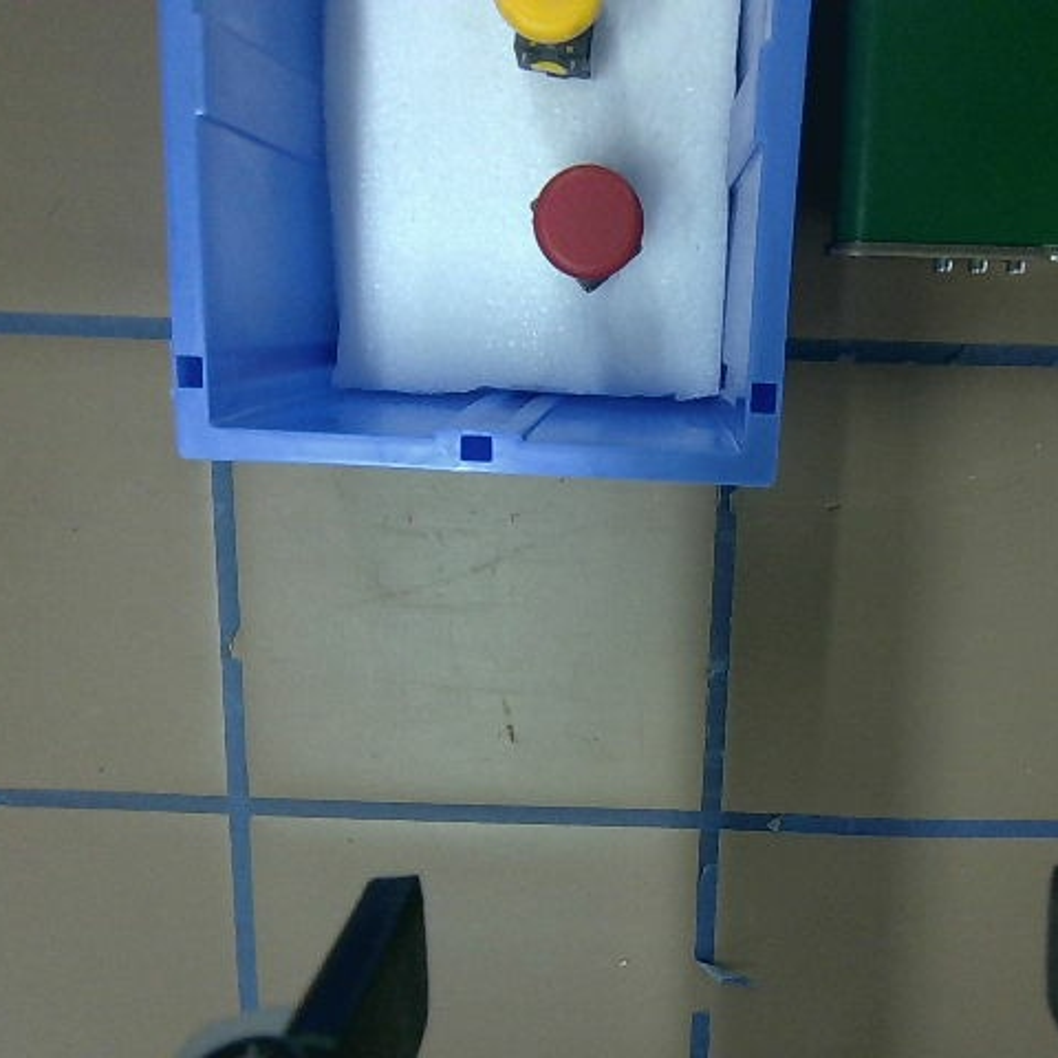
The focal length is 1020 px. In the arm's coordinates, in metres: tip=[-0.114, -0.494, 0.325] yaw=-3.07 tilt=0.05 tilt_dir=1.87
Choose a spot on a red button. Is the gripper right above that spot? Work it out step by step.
Red button: pixel (587, 221)
Where the gripper would land: (672, 541)
Error right in the image ≈ -0.029 m
Error up in the image ≈ 0.132 m
Image right, in the arm's axes = (cos(yaw), sin(yaw)) = (cos(-3.07), sin(-3.07)) = (-0.997, -0.072)
Image up, in the arm's axes = (-sin(yaw), cos(yaw)) = (0.072, -0.997)
Move = error right × image right + error up × image up = -0.029 × (-0.997, -0.072) + 0.132 × (0.072, -0.997) = (0.038, -0.130) m
Target = tip + move = (-0.114, -0.494) + (0.038, -0.130) = (-0.076, -0.624) m
Distance to move = √(0.038² + (-0.130)²) = 0.135 m
Lined up (within 0.02 m)? 0.135 ≥ 0.02, so no
